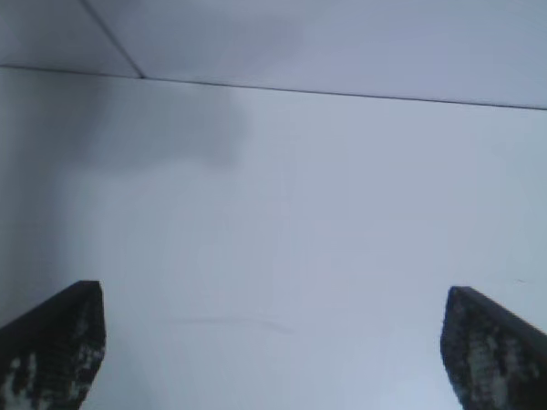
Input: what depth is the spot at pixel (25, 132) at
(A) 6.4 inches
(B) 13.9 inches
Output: B
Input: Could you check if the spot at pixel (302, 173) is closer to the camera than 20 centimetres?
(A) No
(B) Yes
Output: A
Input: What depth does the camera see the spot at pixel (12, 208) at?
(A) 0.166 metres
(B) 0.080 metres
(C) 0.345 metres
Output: C
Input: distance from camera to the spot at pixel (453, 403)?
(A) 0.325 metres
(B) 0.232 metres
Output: A
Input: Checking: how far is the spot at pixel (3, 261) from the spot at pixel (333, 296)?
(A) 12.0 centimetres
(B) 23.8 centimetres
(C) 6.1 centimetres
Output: B
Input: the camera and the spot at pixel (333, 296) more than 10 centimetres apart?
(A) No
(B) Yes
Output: B
